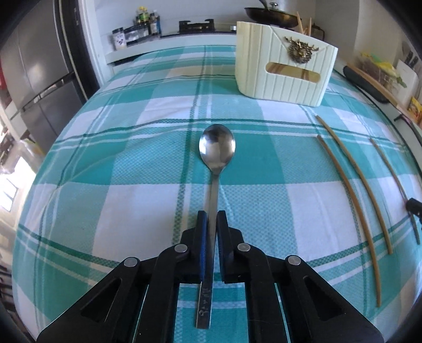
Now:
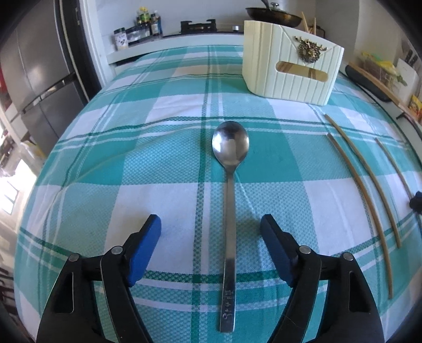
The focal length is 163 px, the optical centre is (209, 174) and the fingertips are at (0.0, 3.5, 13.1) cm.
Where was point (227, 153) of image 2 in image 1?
[212, 156]
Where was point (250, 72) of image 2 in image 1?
[240, 74]
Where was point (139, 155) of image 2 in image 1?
[127, 157]
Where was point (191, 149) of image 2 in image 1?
[176, 151]
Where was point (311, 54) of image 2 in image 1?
[302, 55]
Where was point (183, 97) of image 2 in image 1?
[174, 99]
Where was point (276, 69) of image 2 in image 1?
[267, 70]
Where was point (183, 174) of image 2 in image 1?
[166, 175]
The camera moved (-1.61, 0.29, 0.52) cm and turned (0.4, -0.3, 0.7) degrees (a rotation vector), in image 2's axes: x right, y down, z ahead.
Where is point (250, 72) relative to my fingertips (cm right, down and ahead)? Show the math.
Match in image 1: (240, 74)
Lens distortion: too large to triangulate
Depth by eye ≈ 22.1 cm
Right of the camera ≈ 6.6 cm
Down from the camera ≈ -16.5 cm
From the fingertips = (right, down, depth) − fingertips = (6.6, -16.5, 22.1) − (0.0, 3.5, 13.1) = (6.6, -20.0, 9.0) cm
Between the fingers? no
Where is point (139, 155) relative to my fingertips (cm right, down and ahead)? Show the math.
Match in image 1: (127, 157)
Lens distortion: too large to triangulate
Depth by eye ≈ 16.3 cm
Right of the camera ≈ -7.6 cm
Down from the camera ≈ -2.1 cm
From the fingertips = (right, down, depth) − fingertips = (-7.6, -2.1, 16.3) − (0.0, 3.5, 13.1) = (-7.6, -5.6, 3.2) cm
Between the fingers? no
